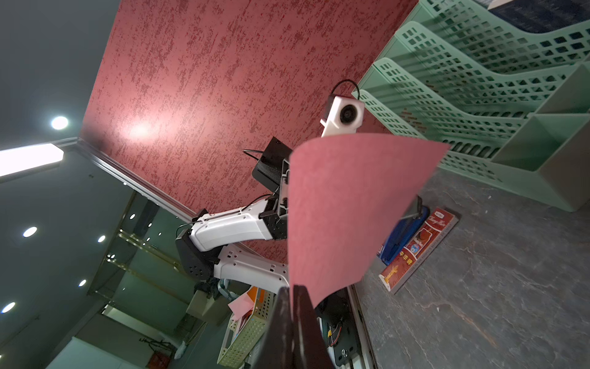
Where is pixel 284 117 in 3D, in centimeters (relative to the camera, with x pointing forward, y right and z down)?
(67.7, -2.1, -19.3)

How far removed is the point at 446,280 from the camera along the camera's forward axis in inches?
14.39

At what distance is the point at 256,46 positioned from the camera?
24.05 inches

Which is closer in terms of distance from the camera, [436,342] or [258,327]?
[436,342]

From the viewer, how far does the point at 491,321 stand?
0.29 meters

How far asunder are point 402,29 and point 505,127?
0.29m

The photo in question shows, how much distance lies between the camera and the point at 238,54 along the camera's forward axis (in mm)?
621

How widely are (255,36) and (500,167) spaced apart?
0.63 metres

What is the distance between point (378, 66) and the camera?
50.5 cm

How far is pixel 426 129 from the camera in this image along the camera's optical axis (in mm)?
559

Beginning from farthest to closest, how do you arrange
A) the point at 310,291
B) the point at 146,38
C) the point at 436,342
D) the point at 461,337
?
the point at 146,38, the point at 436,342, the point at 461,337, the point at 310,291

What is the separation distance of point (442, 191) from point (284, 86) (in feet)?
1.65

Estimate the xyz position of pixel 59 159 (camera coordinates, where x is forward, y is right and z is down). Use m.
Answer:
(0.622, -0.700, -0.060)

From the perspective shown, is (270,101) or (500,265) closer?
(500,265)

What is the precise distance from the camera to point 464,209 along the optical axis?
1.339 ft

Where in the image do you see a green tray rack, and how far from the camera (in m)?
[478, 80], 0.437 m

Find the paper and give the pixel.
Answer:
(345,208)

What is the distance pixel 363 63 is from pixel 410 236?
469 millimetres

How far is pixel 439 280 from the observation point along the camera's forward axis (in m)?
0.38
